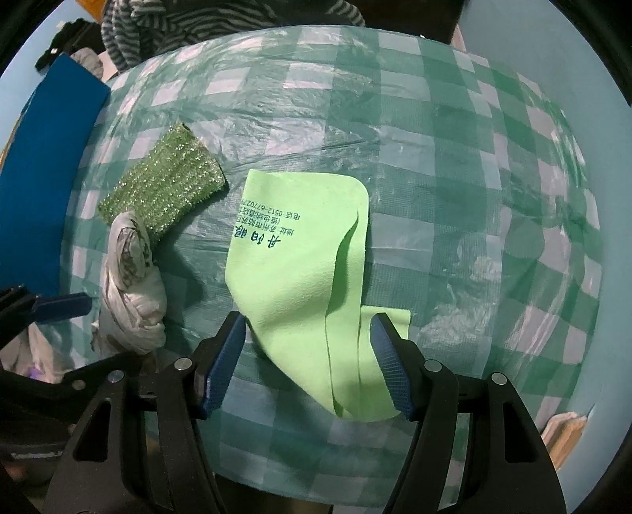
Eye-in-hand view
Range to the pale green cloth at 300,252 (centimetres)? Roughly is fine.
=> I'd estimate 12 centimetres.
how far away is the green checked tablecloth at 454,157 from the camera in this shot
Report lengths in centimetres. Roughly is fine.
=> The green checked tablecloth at 454,157 sits about 12 centimetres away.
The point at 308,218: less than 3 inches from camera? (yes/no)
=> No.
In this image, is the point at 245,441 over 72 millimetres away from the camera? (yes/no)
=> Yes.
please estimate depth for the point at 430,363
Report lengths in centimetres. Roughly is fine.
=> Estimated at 7 centimetres.
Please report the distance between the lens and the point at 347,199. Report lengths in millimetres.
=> Roughly 129 millimetres from the viewpoint.
